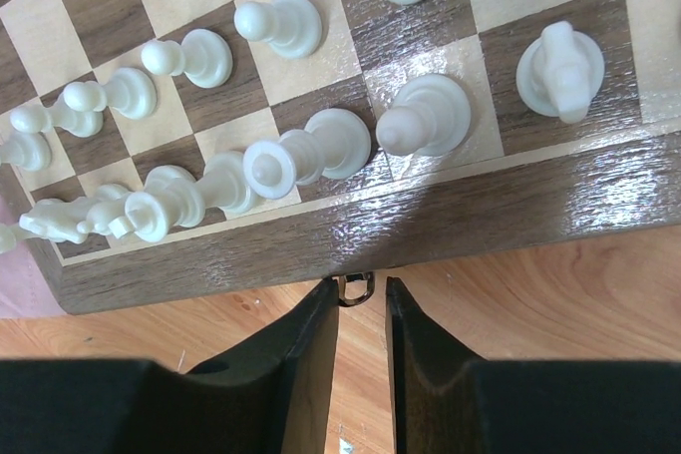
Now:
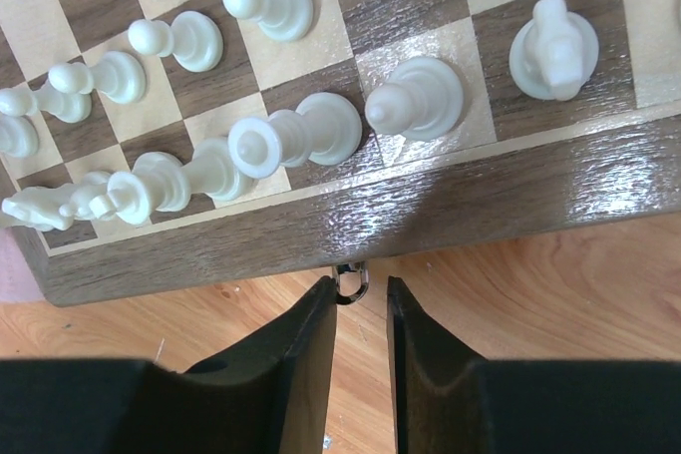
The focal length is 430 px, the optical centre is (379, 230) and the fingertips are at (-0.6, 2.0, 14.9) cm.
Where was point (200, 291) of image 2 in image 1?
[220, 303]
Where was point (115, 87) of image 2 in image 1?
[127, 103]
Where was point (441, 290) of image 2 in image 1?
[461, 300]
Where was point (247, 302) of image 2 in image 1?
[268, 315]
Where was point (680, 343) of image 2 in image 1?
out of view
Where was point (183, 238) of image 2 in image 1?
[195, 249]
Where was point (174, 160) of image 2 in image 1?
[187, 175]
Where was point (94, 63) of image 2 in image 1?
[106, 80]
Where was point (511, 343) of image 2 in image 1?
[532, 351]
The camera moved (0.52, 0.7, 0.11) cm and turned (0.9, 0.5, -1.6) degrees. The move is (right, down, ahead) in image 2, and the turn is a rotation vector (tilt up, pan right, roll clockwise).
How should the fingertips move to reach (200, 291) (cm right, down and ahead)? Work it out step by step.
Same point in image 1: (220, 303)
Lens distortion: small
With the camera's turn undone = (220, 303) rotated by (-0.9, -0.5, 1.6) degrees = (213, 306)
Disparity in y = 306 - 291 = 15 px
Pixels from centre = 306 - 230 = 76 px
Depth = (focal length * move down - pixels from centre * move ahead) / disparity = (430 * 0.7 - 76 * 0.11) / 15 = (301 - 8.36) / 15 = 292.64 / 15 = 19.5 cm
Right of the camera = (x - centre x) * depth / focal length = (200 - 379) * 19.5 / 430 = -8.1 cm
Down from the camera = (y - centre y) * depth / focal length = (291 - 230) * 19.5 / 430 = 2.8 cm
From the fingertips = (right, down, depth) - fingertips = (-8.1, 2.8, 19.5) - (-0.6, 2.0, 14.9) = (-7.5, 0.8, 4.6) cm
Is that point where the fingertips would close? no
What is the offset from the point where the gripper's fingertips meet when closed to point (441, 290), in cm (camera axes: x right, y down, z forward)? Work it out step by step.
Same point in image 1: (461, 300)
Lens distortion: small
With the camera's turn undone = (461, 300) rotated by (-0.9, -0.5, 1.6) degrees = (455, 309)
Disparity in y = 309 - 290 = 19 px
Pixels from centre = 309 - 230 = 79 px
Depth = (focal length * move down - pixels from centre * move ahead) / disparity = (430 * 0.7 - 79 * 0.11) / 19 = (301 - 8.69) / 19 = 292.31 / 19 = 15.4 cm
Right of the camera = (x - centre x) * depth / focal length = (441 - 379) * 15.4 / 430 = 2.2 cm
Down from the camera = (y - centre y) * depth / focal length = (290 - 230) * 15.4 / 430 = 2.1 cm
From the fingertips = (right, down, depth) - fingertips = (2.2, 2.1, 15.4) - (-0.6, 2.0, 14.9) = (2.8, 0.1, 0.5) cm
Is that point where the fingertips would close? maybe
